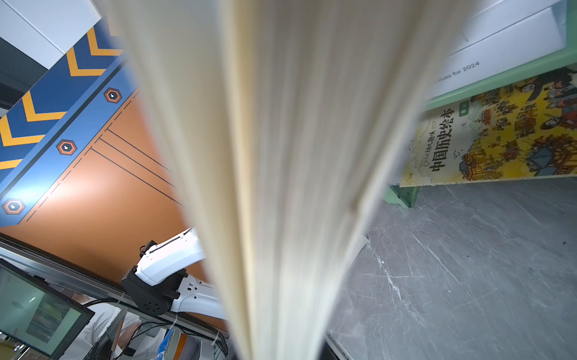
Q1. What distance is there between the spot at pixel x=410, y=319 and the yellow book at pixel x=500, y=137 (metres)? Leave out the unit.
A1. 0.330

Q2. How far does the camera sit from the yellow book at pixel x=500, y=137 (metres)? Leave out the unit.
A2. 0.310

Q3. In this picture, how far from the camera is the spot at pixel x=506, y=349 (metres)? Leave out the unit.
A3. 0.281

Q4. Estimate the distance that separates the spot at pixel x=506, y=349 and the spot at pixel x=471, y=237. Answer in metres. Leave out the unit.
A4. 0.160

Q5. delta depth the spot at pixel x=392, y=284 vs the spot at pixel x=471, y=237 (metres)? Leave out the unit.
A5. 0.062

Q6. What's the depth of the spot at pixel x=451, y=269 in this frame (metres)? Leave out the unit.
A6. 0.377

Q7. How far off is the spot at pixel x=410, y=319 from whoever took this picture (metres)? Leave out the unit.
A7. 0.382

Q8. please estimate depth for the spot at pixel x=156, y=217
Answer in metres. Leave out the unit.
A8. 0.709

